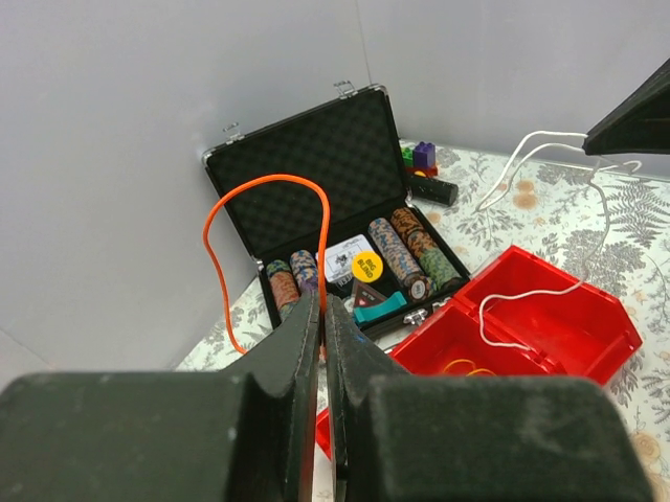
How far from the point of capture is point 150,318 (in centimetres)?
61.0

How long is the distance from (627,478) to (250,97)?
69.7 centimetres

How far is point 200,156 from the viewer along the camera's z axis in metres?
0.61

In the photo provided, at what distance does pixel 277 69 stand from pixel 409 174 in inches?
12.04

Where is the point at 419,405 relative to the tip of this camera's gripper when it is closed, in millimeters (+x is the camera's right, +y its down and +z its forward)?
(10, -4, -113)

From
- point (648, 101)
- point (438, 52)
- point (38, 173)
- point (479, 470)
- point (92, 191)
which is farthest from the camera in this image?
point (438, 52)

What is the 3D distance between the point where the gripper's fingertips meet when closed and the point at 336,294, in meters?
0.51

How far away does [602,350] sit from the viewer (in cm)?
50.5

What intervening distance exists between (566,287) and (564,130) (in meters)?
0.38

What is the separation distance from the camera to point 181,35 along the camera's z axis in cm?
53.8

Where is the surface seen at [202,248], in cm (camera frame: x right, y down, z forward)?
(-19.8, -1.0, 65.5)

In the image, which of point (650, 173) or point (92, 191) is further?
point (650, 173)

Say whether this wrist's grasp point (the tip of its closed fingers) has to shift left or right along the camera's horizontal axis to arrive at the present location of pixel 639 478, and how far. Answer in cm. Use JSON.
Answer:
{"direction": "right", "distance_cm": 2.4}

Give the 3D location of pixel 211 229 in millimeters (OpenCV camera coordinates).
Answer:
(-185, -41, 662)

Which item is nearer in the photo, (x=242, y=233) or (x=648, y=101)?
(x=648, y=101)

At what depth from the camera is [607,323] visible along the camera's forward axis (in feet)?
1.60

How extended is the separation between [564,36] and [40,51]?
72.4 cm

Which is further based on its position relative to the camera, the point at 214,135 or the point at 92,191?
the point at 214,135

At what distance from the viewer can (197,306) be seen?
0.68 meters

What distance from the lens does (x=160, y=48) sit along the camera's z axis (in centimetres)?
52.1

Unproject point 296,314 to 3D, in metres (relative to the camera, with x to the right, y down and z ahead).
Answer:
(-0.009, 0.017, 0.119)

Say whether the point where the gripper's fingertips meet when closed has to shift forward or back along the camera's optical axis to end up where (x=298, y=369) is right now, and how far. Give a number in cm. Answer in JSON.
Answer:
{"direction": "back", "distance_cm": 6.6}

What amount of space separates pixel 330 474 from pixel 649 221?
23.41 inches

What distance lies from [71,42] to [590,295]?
65.8 cm

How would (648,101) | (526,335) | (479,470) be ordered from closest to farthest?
(479,470) → (648,101) → (526,335)

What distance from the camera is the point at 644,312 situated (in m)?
0.53

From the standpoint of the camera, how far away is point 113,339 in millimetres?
571
